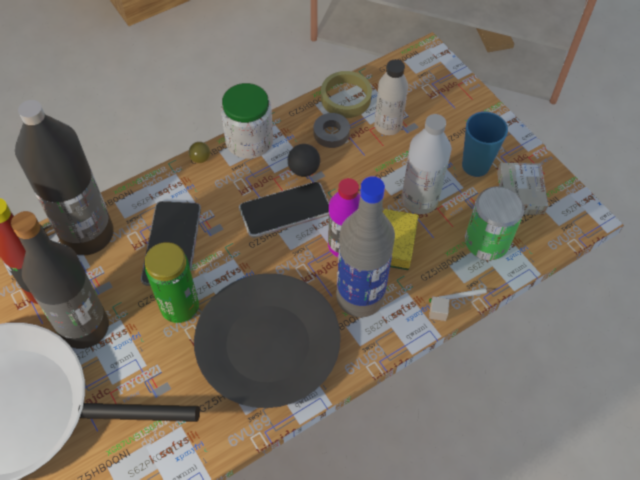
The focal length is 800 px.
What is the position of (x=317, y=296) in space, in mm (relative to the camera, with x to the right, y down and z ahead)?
(-4, 87, 1233)

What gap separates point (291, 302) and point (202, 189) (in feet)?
0.883

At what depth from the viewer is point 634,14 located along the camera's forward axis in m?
2.639

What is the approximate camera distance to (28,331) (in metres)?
1.183

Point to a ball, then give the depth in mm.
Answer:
(303,160), 1332 mm

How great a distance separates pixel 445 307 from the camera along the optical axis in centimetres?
122.1

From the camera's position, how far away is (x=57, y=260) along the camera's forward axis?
1034 mm

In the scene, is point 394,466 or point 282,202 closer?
point 282,202

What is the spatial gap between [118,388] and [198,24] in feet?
5.567

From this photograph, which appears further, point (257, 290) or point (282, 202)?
point (282, 202)

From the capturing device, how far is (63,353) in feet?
3.849

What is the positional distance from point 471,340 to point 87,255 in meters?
1.083

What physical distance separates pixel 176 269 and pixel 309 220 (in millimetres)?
293

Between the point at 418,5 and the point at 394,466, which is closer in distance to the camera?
the point at 394,466

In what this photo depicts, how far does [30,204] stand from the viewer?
7.316 ft

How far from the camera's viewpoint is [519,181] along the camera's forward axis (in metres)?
1.343

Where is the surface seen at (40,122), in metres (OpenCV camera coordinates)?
(-0.371, -0.156, 1.058)

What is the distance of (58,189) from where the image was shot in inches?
44.65
